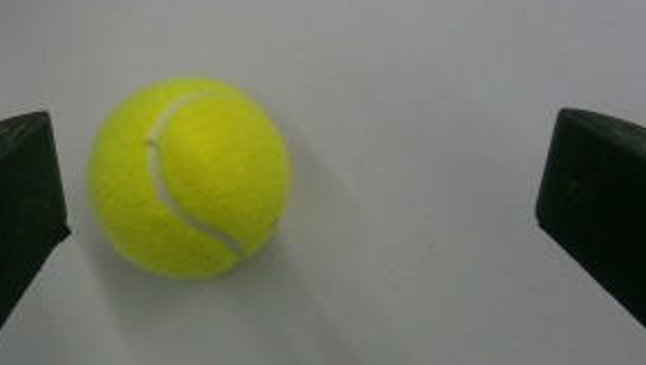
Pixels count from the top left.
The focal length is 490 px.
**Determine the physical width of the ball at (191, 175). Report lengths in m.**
0.061 metres

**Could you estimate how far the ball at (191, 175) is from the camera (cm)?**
13.6 centimetres

